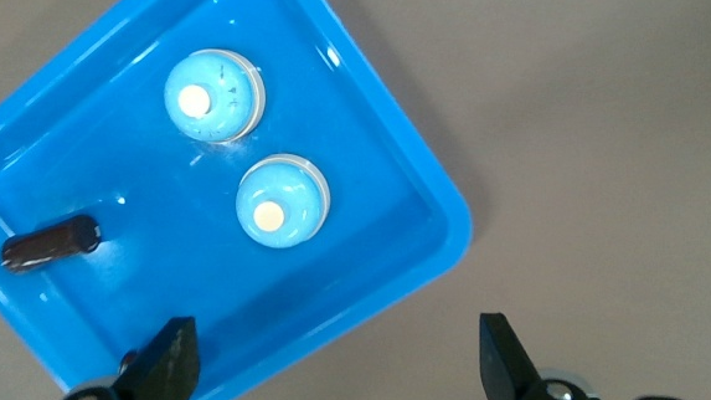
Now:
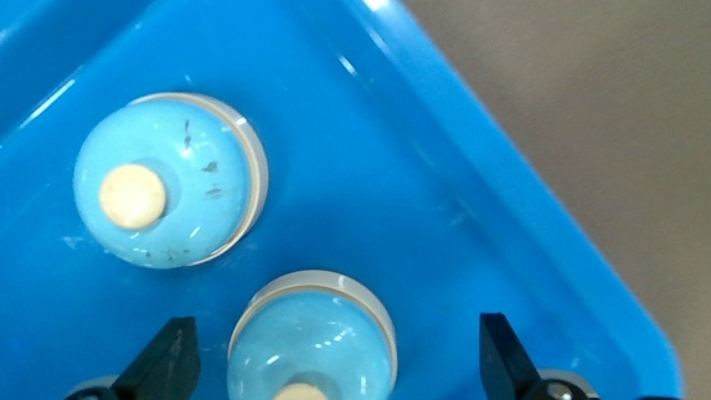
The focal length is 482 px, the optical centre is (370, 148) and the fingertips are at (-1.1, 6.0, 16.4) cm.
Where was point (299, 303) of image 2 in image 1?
[276, 168]
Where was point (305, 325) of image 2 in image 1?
[278, 177]
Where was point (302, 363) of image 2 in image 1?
[273, 194]
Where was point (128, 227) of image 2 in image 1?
[190, 117]
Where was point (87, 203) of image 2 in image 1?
[170, 103]
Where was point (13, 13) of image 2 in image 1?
[138, 4]
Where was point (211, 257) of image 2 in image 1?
[231, 139]
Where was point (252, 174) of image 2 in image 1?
[255, 96]
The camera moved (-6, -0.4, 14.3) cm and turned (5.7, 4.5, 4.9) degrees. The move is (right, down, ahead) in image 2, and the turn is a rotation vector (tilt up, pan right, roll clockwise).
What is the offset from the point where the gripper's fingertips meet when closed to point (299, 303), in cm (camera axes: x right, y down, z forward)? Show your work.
In image 1: (276, 168)
Lens distortion: small
With the camera's turn undone = (276, 168) rotated by (-5.7, -4.5, -4.9) degrees = (239, 227)
Shift in y = 227 - 303 = -76 px
Pixels from centre = 227 - 148 = 79 px
Depth = (focal length · move down - pixels from centre · move ahead) / shift = (482 · (-0.4) - 79 · 14.3) / (-76) = (-192.8 - 1129.7) / (-76) = -1322.5 / (-76) = 17.4 cm
Right of the camera = (x - centre x) · depth / focal length = (299 - 370) · 17.4 / 482 = -2.6 cm
Down from the camera = (y - centre y) · depth / focal length = (303 - 148) · 17.4 / 482 = 5.6 cm
Offset = (right, down, depth) - fingertips = (-2.6, 5.6, 17.4) - (-1.1, 6.0, 16.4) = (-1.5, -0.4, 1.0) cm
Between the fingers? maybe
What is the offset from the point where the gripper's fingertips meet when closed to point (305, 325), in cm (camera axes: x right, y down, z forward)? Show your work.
In image 1: (278, 177)
Lens distortion: small
With the camera's turn undone = (278, 177) rotated by (-5.7, -4.5, -4.9) degrees = (242, 236)
Shift in y = 236 - 325 = -89 px
Pixels from centre = 236 - 148 = 88 px
Depth = (focal length · move down - pixels from centre · move ahead) / shift = (482 · (-0.4) - 88 · 14.3) / (-89) = (-192.8 - 1258.4) / (-89) = -1451.2 / (-89) = 16.3 cm
Right of the camera = (x - centre x) · depth / focal length = (305 - 370) · 16.3 / 482 = -2.2 cm
Down from the camera = (y - centre y) · depth / focal length = (325 - 148) · 16.3 / 482 = 6.0 cm
Offset = (right, down, depth) - fingertips = (-2.2, 6.0, 16.3) - (-1.1, 6.0, 16.4) = (-1.1, 0.0, -0.1) cm
Between the fingers? yes
